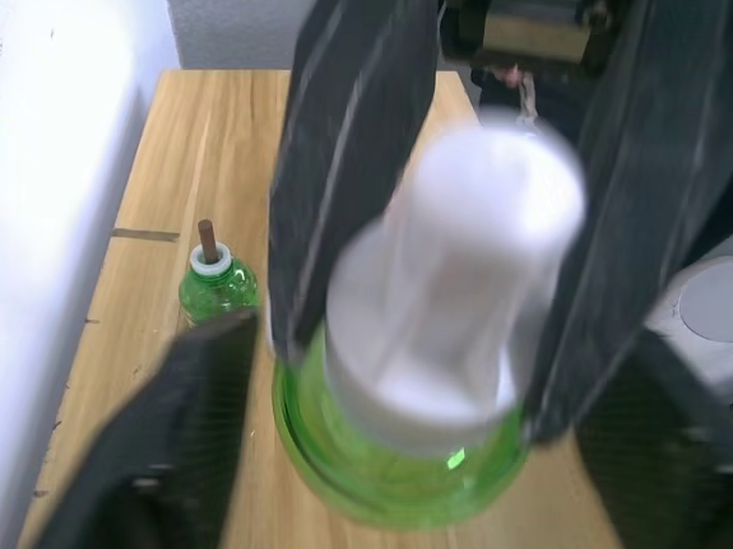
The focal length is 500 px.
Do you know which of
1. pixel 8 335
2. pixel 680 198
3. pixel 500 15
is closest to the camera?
pixel 680 198

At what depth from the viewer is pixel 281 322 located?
67 millimetres

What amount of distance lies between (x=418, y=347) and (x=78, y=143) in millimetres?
363

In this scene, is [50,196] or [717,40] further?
[50,196]

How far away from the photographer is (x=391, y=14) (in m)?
0.07

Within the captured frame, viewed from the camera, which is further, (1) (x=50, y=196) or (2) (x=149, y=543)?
(1) (x=50, y=196)

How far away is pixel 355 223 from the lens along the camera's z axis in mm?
70

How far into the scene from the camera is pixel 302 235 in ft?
0.21

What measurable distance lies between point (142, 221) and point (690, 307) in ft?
1.31

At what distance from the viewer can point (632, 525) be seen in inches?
2.73

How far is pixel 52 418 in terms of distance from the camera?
0.30 metres

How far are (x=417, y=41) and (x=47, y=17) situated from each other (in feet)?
1.09

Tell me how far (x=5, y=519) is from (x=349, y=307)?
288mm

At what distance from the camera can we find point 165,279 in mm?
337

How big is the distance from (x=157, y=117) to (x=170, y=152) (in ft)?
0.17

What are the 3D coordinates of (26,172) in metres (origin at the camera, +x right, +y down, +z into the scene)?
(-0.193, -0.058, 0.278)

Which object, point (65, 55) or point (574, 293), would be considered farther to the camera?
point (65, 55)

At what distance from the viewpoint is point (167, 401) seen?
6.4cm

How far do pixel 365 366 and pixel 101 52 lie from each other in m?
0.43

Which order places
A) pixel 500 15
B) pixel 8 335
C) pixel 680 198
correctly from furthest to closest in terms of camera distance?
pixel 8 335 → pixel 500 15 → pixel 680 198

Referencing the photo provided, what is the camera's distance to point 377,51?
0.07m

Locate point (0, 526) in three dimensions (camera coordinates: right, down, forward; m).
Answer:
(-0.186, 0.128, 0.248)

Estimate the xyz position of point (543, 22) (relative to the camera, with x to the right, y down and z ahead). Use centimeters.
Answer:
(3.5, -4.9, 9.8)
